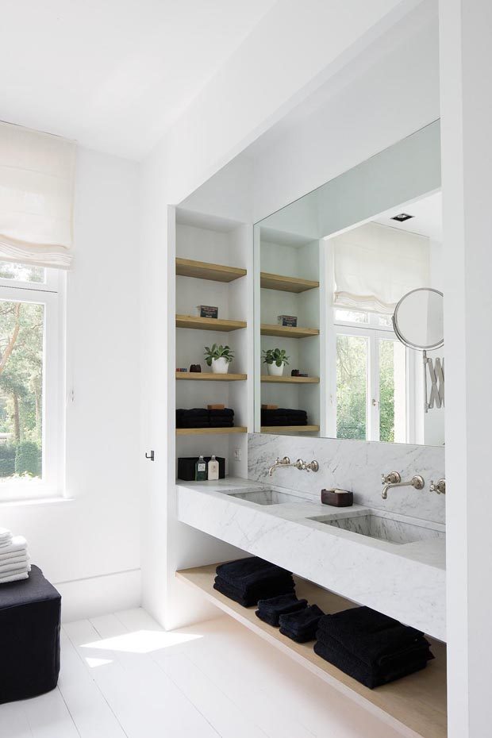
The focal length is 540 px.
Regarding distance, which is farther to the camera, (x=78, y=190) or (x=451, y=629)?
(x=78, y=190)

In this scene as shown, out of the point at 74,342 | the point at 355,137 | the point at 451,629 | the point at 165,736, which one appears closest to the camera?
the point at 451,629

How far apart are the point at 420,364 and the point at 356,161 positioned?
1.00 m

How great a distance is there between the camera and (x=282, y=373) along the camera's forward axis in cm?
299

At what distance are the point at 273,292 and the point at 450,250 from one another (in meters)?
1.76

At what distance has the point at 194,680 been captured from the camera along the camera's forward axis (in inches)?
94.0

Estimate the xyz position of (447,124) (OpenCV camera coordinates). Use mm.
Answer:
(498, -605, 1338)

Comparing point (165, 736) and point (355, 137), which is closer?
point (165, 736)

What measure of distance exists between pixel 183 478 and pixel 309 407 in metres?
0.87

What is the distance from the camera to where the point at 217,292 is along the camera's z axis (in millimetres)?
3385

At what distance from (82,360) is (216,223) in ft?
3.71

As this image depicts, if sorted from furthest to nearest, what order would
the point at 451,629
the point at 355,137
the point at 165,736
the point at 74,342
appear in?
the point at 74,342
the point at 355,137
the point at 165,736
the point at 451,629

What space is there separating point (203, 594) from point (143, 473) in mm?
866

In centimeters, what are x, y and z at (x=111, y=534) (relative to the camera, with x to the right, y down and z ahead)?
(-80, 98, 320)

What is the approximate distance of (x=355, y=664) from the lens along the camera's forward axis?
177cm

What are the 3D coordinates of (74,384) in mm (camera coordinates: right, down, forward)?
(-993, 89, 3125)

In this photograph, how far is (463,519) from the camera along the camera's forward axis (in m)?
1.28

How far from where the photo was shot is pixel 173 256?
2.98 meters

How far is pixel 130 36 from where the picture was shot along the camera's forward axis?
2.25 meters

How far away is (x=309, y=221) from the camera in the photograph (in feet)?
9.07

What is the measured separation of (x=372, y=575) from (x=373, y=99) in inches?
77.7

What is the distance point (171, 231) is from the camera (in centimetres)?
298

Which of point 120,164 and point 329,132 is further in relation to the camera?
point 120,164
